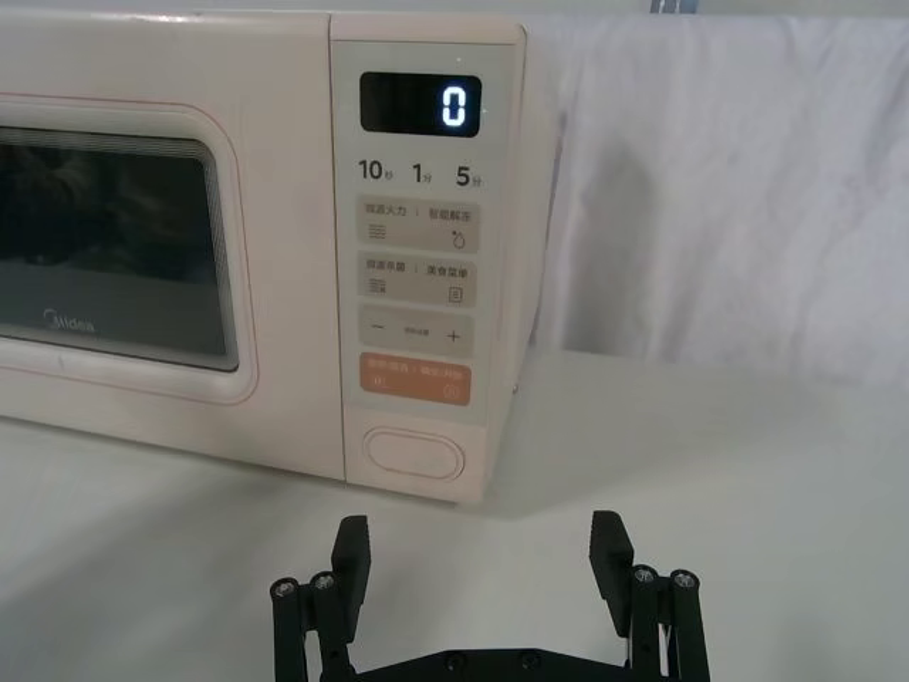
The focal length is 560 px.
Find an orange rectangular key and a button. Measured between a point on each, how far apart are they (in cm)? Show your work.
Orange rectangular key: pixel (414, 381), depth ~ 28.8 cm
Button: pixel (414, 455), depth ~ 30.7 cm
Offset across the image ~ 4.2 cm
Depth offset = 30.7 - 28.8 = 1.9 cm
Total distance = sqrt(offset across the image**2 + depth offset**2) = sqrt(4.2**2 + 1.9**2) = 4.6 cm
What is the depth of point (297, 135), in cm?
25.1
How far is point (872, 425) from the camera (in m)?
0.441
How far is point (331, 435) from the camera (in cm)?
31.5
